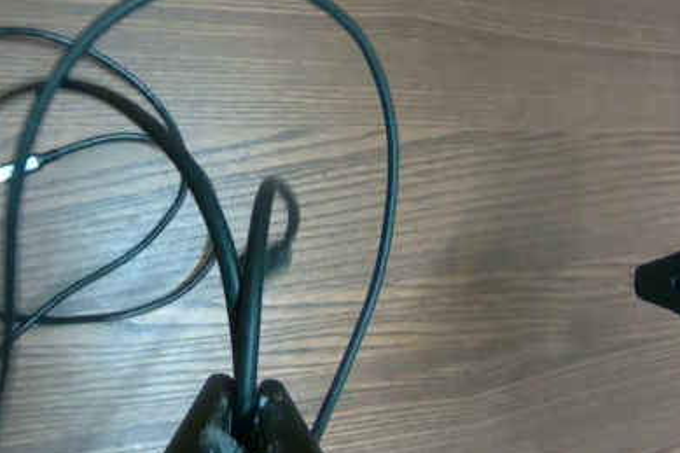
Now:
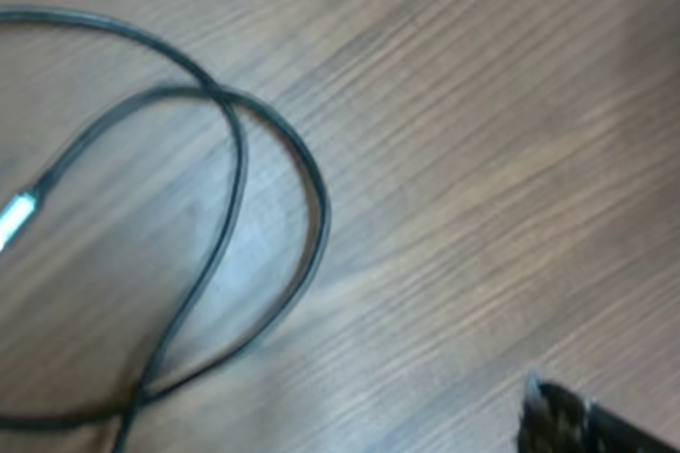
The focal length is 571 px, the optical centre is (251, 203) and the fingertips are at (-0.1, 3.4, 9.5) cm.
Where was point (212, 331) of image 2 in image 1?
[105, 299]
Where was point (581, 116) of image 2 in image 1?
[399, 280]
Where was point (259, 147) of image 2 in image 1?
[190, 201]
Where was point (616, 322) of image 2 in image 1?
[362, 420]
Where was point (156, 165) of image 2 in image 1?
[123, 179]
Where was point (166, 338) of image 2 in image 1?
[73, 288]
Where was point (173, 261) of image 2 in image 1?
[103, 243]
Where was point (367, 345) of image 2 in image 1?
[199, 356]
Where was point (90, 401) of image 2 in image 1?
[4, 305]
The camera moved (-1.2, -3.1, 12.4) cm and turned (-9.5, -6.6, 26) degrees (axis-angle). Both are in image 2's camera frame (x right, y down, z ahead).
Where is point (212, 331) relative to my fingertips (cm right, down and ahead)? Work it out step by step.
Match in image 1: (105, 299)
Lens distortion: small
With the camera's turn undone = (105, 299) rotated by (9.5, 6.6, -26) degrees = (207, 243)
Parallax in y = 243 - 331 = -88 px
Pixels from centre = 243 - 203 = 40 px
Depth = (focal length × move down - pixels from centre × move ahead) / parallax = (571 × (-3.1) - 40 × 12.4) / (-88) = (-1770.1 - 496) / (-88) = -2266.1 / (-88) = 25.8 cm
Right of the camera = (x - centre x) × depth / focal length = (212 - 251) × 25.8 / 571 = -1.8 cm
Down from the camera = (y - centre y) × depth / focal length = (331 - 203) × 25.8 / 571 = 5.8 cm
Offset = (right, down, depth) - fingertips = (-1.8, 5.8, 25.8) - (-0.1, 3.4, 9.5) = (-1.7, 2.4, 16.3) cm
Would closing now pinch that exact spot? no
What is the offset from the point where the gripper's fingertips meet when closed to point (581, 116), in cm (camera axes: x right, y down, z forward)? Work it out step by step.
Match in image 1: (399, 280)
Lens distortion: small
With the camera's turn undone = (399, 280) rotated by (9.5, 6.6, -26) degrees = (468, 99)
Parallax in x = 468 - 581 = -113 px
Pixels from centre = 468 - 251 = 217 px
Depth = (focal length × move right - pixels from centre × move ahead) / parallax = (571 × (-1.2) - 217 × 12.4) / (-113) = (-685.2 - 2690.8) / (-113) = -3376 / (-113) = 29.9 cm
Right of the camera = (x - centre x) × depth / focal length = (581 - 251) × 29.9 / 571 = 17.3 cm
Down from the camera = (y - centre y) × depth / focal length = (116 - 203) × 29.9 / 571 = -4.6 cm
Offset = (right, down, depth) - fingertips = (17.3, -4.6, 29.9) - (-0.1, 3.4, 9.5) = (17.4, -8.0, 20.4) cm
Would closing now pinch that exact spot? no
